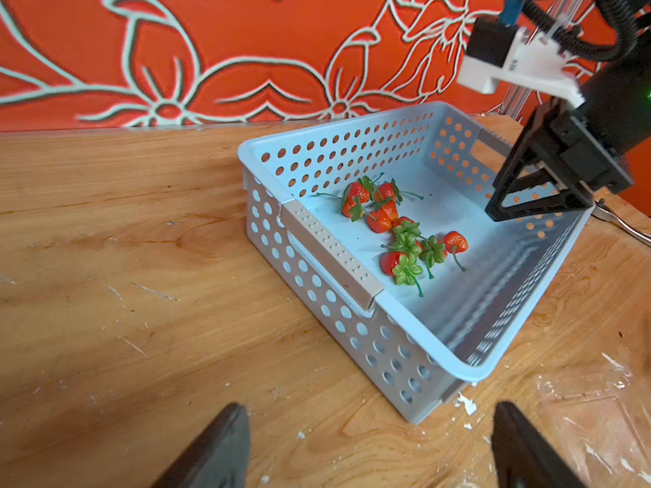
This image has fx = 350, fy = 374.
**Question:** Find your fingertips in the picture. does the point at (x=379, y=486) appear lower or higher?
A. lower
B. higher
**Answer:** A

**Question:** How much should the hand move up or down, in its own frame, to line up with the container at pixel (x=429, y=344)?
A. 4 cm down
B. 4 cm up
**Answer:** A

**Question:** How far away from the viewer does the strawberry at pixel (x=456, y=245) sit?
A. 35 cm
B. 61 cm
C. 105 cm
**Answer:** A

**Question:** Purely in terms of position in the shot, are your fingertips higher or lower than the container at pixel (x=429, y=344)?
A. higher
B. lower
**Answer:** B

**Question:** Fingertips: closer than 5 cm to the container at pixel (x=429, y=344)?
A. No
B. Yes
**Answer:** A

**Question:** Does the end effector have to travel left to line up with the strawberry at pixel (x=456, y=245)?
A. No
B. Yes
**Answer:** A

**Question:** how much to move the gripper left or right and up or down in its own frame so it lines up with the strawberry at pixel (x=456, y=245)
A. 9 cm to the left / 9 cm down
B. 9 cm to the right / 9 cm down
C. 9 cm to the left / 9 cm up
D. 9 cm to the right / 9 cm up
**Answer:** B

